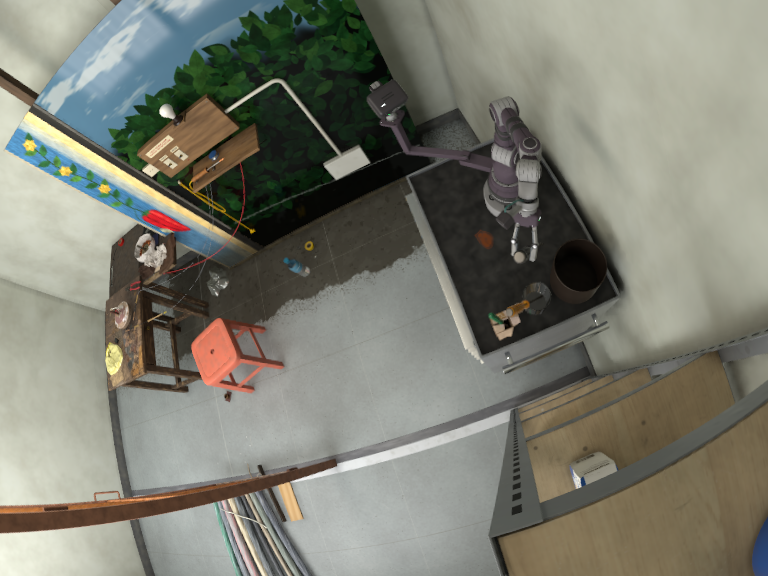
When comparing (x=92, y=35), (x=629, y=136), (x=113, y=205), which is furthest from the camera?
(x=113, y=205)

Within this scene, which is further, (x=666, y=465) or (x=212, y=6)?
(x=212, y=6)

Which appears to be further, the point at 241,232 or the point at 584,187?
the point at 241,232

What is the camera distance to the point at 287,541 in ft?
6.45

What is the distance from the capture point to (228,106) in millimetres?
1488

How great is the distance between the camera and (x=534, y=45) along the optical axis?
789 mm

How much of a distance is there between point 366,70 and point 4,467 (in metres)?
3.65

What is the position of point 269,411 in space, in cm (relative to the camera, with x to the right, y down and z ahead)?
(-75.8, 81.7, 230.3)

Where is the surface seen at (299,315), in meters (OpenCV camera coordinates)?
(-0.557, 0.181, 2.418)

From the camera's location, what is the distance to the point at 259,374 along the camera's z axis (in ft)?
7.89

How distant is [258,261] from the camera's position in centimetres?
267.0

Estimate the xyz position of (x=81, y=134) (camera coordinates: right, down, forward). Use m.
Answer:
(-1.407, -0.714, 1.233)

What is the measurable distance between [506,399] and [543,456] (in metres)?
1.38

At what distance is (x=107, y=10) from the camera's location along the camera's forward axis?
1000 mm

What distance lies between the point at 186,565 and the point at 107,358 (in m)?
1.85

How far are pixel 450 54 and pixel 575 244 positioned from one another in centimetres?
138.7

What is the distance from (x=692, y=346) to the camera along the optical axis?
634mm

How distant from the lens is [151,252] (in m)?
2.09

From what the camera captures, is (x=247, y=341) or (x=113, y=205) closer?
(x=113, y=205)

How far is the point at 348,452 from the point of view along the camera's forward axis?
2052mm

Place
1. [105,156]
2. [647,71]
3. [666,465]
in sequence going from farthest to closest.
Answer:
1. [105,156]
2. [647,71]
3. [666,465]

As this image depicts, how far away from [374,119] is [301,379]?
1.61 m

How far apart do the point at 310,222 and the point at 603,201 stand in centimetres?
202.8
